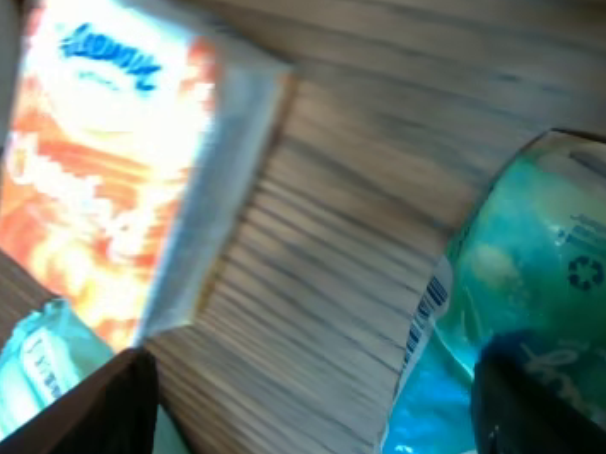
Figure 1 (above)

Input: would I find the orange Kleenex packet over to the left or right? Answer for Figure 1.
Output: Left.
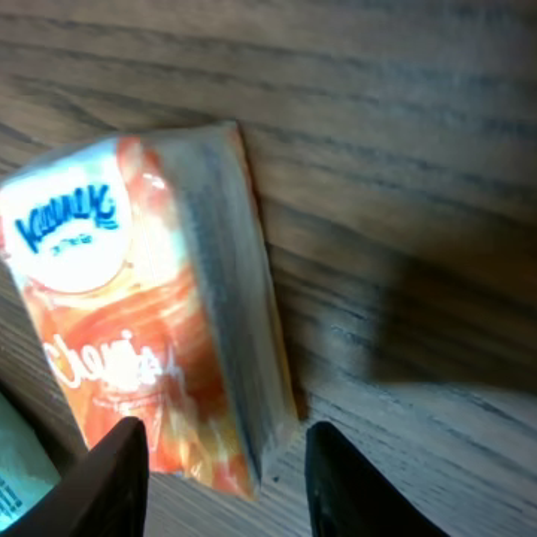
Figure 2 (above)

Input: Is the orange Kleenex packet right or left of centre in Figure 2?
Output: Left.
